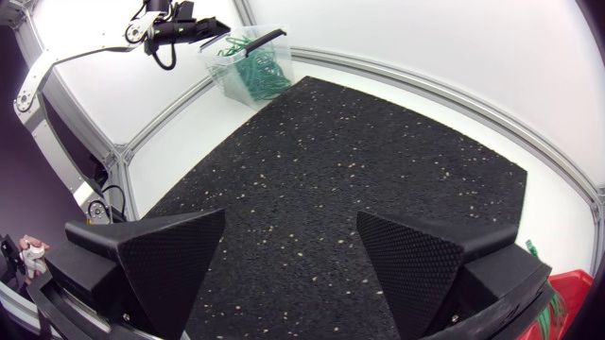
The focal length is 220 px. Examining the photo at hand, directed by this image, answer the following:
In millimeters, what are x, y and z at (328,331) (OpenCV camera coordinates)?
(43, 215, 201)

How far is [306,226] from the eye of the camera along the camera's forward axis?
12.04 inches

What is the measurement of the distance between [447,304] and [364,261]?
0.240 metres

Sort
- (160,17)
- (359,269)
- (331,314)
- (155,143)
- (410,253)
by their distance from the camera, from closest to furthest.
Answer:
(410,253)
(331,314)
(359,269)
(160,17)
(155,143)

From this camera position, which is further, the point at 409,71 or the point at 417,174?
the point at 409,71

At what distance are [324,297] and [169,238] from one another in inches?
9.67

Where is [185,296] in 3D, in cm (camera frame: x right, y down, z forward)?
(-4.1, 5.2, 6.2)

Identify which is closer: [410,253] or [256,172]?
[410,253]

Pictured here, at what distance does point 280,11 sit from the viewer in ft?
1.998

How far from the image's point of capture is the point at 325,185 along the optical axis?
34.0 cm

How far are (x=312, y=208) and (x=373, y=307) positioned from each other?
174 millimetres

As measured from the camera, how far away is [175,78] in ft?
2.170

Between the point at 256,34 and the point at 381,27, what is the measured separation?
34.7 centimetres

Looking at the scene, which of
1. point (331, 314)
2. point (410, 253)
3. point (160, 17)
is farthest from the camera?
point (160, 17)

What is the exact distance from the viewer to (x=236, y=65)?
1.390 feet

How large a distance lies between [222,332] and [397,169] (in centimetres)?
37.2

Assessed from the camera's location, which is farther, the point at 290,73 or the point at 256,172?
the point at 290,73

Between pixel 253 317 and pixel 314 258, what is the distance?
123mm

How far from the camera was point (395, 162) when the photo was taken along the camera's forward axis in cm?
33.0

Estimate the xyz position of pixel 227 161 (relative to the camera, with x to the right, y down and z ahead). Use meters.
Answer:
(-0.139, 0.006, 0.437)

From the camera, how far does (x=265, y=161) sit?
1.340 ft

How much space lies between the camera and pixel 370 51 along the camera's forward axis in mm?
502

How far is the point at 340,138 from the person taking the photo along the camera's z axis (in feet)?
1.298
